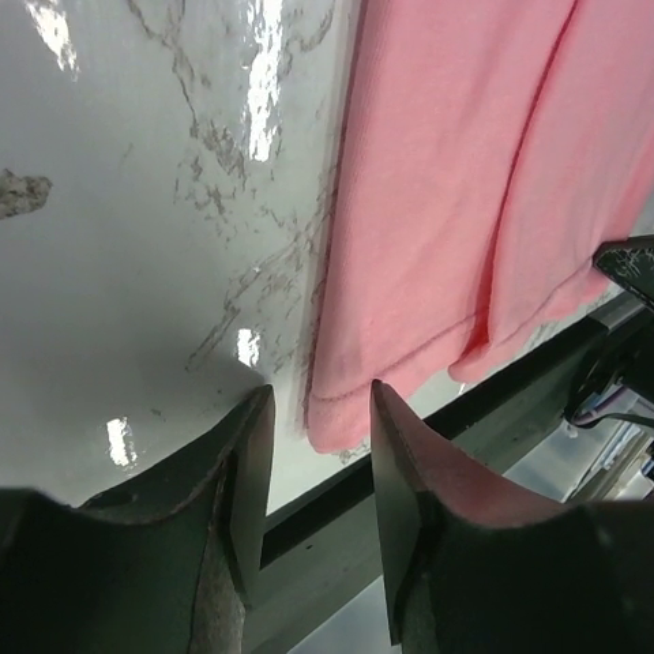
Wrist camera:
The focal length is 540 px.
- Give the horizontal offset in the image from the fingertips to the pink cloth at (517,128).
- right by 6 cm
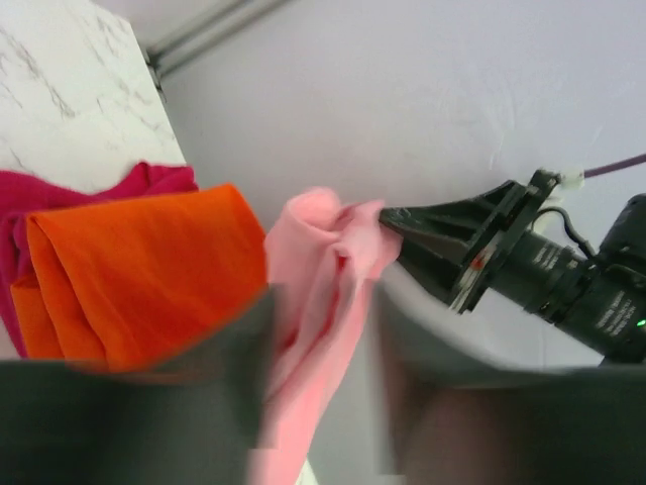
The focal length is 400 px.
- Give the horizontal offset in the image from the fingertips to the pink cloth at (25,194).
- left by 15 cm
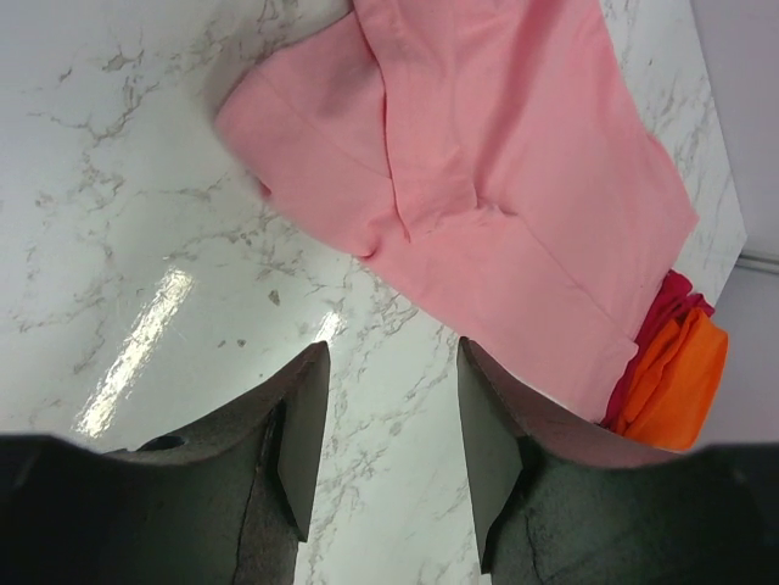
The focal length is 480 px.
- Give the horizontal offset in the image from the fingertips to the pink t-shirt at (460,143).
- right by 5 cm
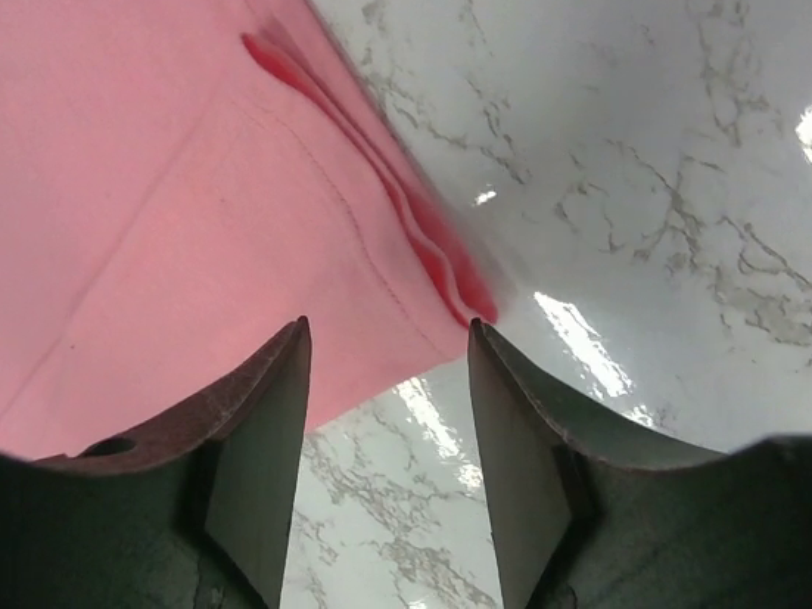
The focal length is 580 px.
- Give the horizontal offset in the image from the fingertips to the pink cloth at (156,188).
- left by 9 cm
